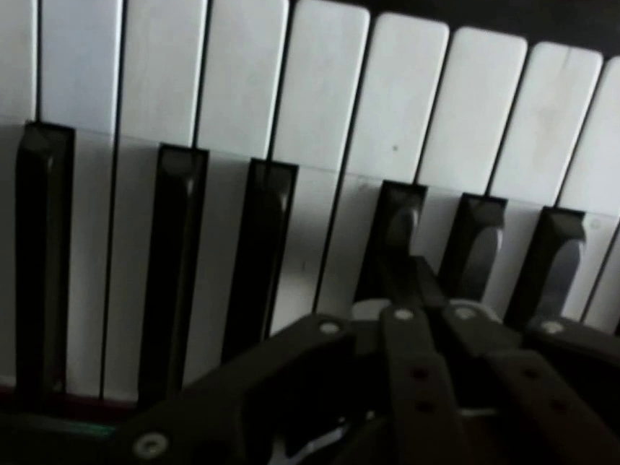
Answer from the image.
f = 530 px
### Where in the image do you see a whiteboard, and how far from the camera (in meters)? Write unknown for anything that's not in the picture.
unknown

